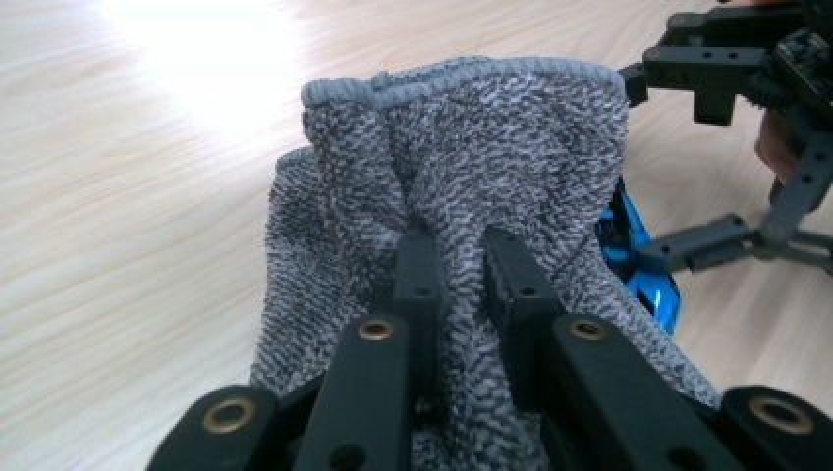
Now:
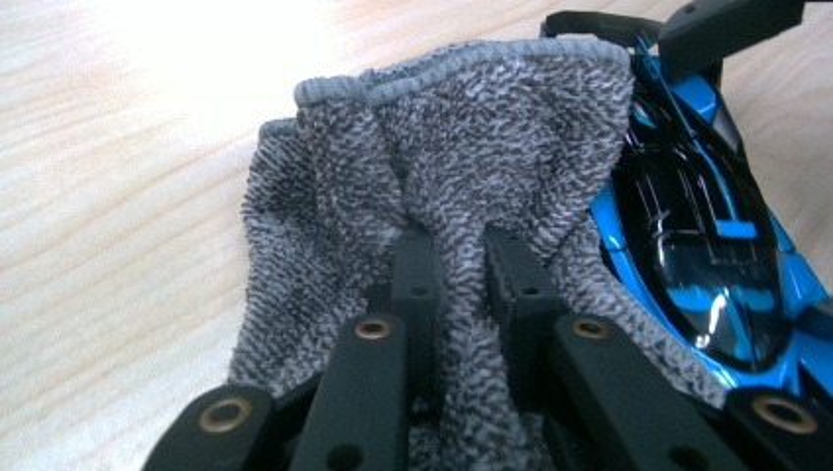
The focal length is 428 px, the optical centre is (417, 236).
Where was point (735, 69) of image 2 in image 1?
[637, 121]
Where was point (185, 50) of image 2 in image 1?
[269, 108]
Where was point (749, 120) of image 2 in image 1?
[643, 156]
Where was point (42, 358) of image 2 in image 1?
[212, 286]
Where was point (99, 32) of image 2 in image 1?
[214, 97]
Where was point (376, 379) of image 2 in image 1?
on the gripper
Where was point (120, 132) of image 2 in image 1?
[236, 161]
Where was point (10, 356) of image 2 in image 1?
[196, 284]
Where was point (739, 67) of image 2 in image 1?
[640, 120]
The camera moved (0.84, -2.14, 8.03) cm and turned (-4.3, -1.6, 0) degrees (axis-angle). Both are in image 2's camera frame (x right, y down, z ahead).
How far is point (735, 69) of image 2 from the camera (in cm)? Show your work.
In image 1: (637, 121)
Lens distortion: small
Without the rotation = (637, 121) rotated by (4.3, 1.6, 0) degrees = (658, 84)
Parallax in x = 658 - 735 = -77 px
Pixels from centre = 658 - 417 = 241 px
Depth = (focal length * move right - pixels from centre * move ahead) / parallax = (428 * 0.84 - 241 * 8.03) / (-77) = (359.52 - 1935.23) / (-77) = -1575.71 / (-77) = 20.5 cm
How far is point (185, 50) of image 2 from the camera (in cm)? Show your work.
In image 1: (269, 108)
Lens distortion: small
Without the rotation = (269, 108) rotated by (4.3, 1.6, 0) degrees = (279, 74)
Parallax in x = 279 - 185 = 94 px
Pixels from centre = 279 - 417 = -138 px
Depth = (focal length * move right - pixels from centre * move ahead) / parallax = (428 * 0.84 - (-138) * 8.03) / 94 = (359.52 - (-1108.14)) / 94 = 1467.66 / 94 = 15.6 cm
